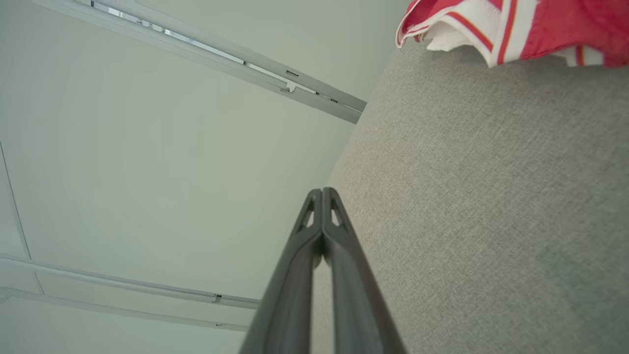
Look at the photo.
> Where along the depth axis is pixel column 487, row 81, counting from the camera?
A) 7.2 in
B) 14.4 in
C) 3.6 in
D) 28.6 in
A
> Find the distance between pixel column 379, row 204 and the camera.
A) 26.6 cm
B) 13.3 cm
A
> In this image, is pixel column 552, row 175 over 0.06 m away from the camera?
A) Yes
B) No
A
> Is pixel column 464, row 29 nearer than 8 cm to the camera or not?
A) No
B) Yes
A
